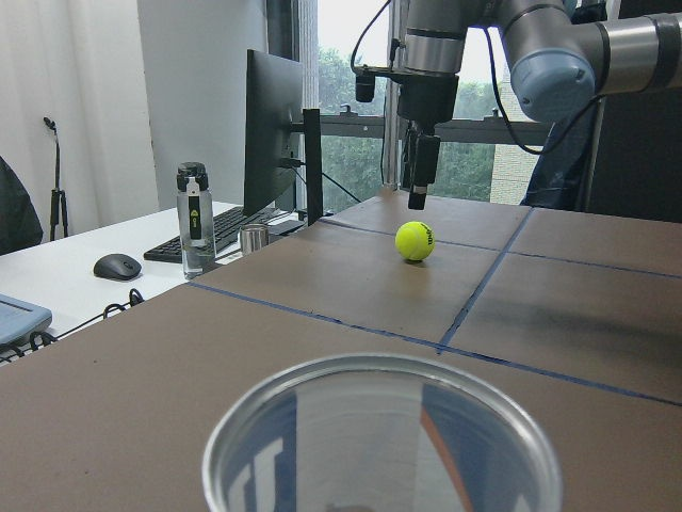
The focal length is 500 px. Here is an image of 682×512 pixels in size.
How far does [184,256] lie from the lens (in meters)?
1.030

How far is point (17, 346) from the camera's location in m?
0.758

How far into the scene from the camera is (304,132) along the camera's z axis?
47.88 inches

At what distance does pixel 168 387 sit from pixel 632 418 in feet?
1.452

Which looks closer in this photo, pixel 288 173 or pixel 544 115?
pixel 544 115

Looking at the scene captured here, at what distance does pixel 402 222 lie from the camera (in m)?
1.112

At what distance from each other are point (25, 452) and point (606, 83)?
26.46 inches

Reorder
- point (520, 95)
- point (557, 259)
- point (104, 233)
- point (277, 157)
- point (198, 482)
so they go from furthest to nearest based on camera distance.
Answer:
point (104, 233)
point (277, 157)
point (557, 259)
point (520, 95)
point (198, 482)

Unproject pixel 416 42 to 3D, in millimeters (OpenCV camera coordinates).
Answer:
(90, -261, 597)

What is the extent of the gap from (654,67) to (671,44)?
27 mm

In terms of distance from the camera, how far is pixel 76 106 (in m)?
2.352

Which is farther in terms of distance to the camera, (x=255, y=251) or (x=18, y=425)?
(x=255, y=251)

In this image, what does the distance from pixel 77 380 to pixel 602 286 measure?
2.365ft

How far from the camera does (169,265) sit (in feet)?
3.682

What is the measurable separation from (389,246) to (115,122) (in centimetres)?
189.6

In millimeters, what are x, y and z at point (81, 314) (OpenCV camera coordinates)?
(-458, 97, 873)

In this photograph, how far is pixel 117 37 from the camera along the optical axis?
7.154ft

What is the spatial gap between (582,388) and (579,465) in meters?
0.119

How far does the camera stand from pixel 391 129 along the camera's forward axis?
53.24 inches

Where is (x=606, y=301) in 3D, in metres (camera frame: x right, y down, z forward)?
(0.378, 0.060, 0.706)

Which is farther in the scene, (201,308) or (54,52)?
(54,52)

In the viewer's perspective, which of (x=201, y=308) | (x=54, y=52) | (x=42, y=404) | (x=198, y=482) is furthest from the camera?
(x=54, y=52)

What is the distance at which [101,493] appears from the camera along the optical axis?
36.7 centimetres
